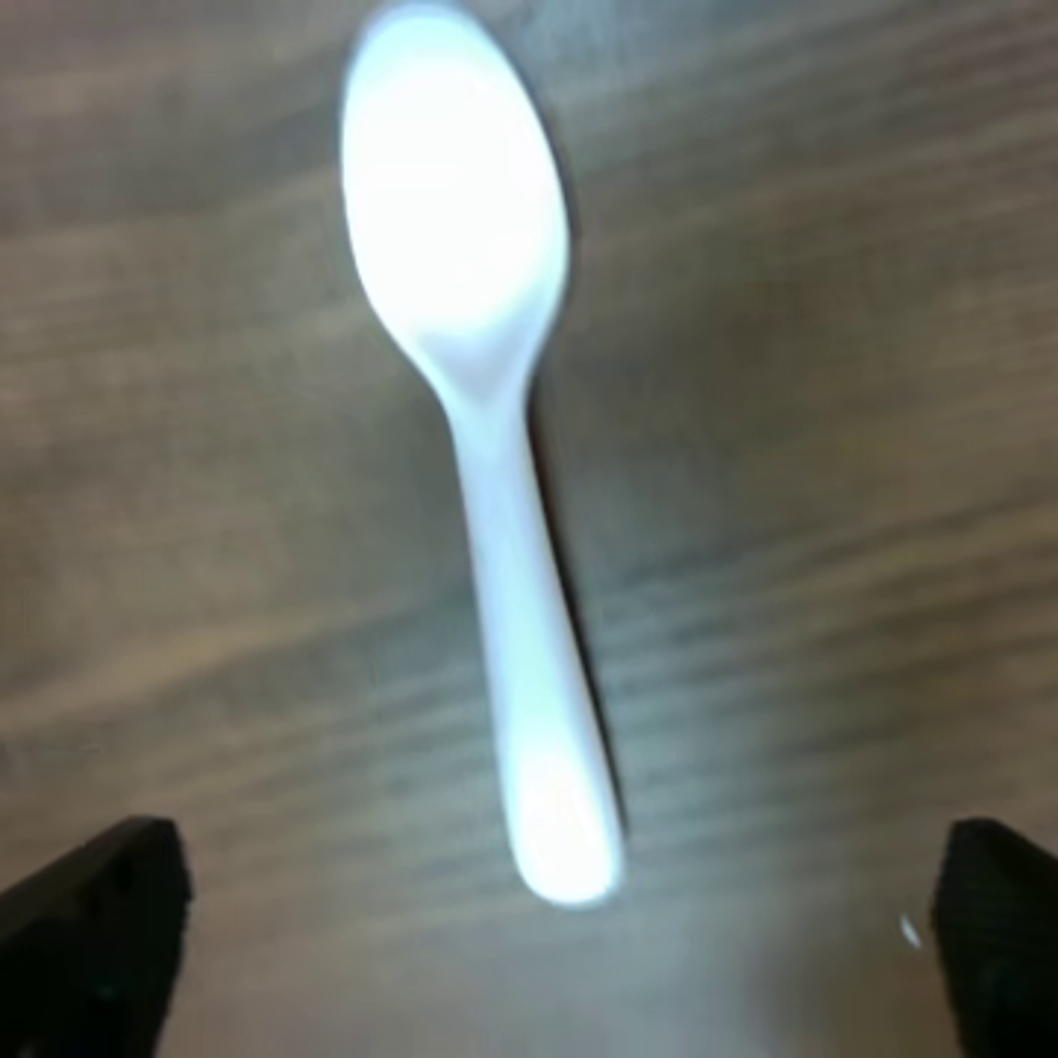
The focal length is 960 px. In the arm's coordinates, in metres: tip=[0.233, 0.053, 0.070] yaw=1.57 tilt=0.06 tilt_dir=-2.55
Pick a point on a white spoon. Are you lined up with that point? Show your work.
White spoon: at (448, 163)
Spot straight below the gripper: (564, 556)
Offset right in the image ~ -0.018 m
Offset up in the image ~ 0.066 m
Image right, in the arm's axes = (cos(yaw), sin(yaw)) = (cos(1.57), sin(1.57)) = (0.001, 1.000)
Image up, in the arm's axes = (-sin(yaw), cos(yaw)) = (-1.000, 0.001)
Move = offset right * image right + offset up * image up = -0.018 * (0.001, 1.000) + 0.066 * (-1.000, 0.001) = (-0.066, -0.018) m
New position = tip + move = (0.233, 0.053) + (-0.066, -0.018) = (0.167, 0.035) m
Distance to move = sqrt((-0.066)**2 + (-0.018)**2) = 0.068 m
Lined up (within 0.02 m)? 0.068 >= 0.02, so no
